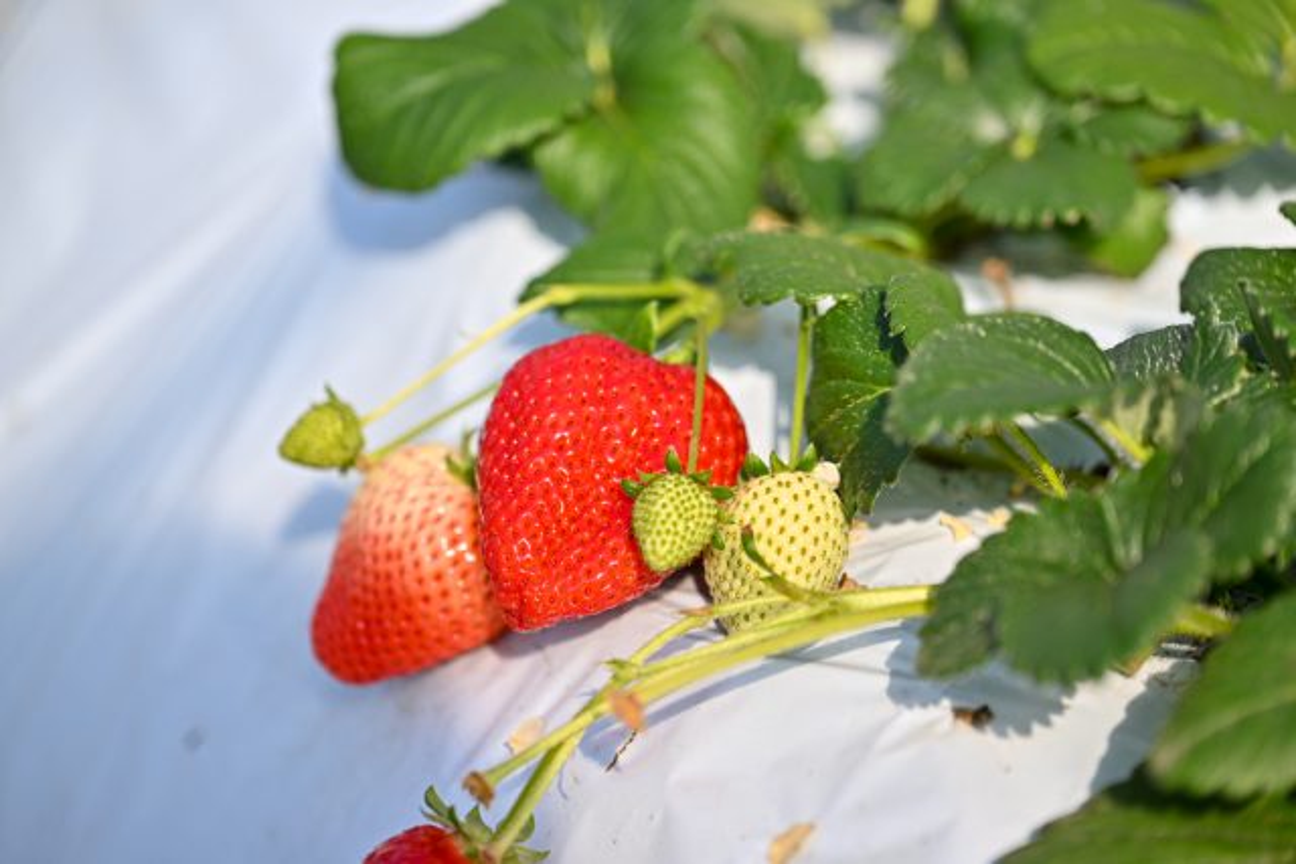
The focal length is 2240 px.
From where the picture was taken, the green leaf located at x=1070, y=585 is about 32.6 cm away.
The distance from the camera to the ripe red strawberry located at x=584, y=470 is 39.0 cm.
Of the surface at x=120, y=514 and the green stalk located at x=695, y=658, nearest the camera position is the green stalk located at x=695, y=658.
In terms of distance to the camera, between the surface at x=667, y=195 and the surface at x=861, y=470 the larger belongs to the surface at x=667, y=195.
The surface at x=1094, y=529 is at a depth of 33.4 cm.
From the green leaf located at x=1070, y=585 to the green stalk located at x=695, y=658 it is 6.2 cm.
